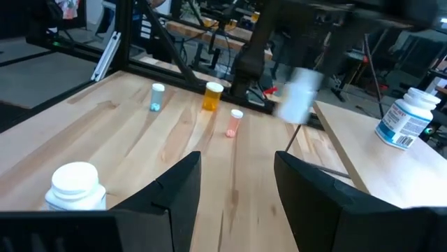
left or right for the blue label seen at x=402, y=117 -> right
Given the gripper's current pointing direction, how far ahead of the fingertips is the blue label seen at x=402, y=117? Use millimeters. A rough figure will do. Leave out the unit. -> 212
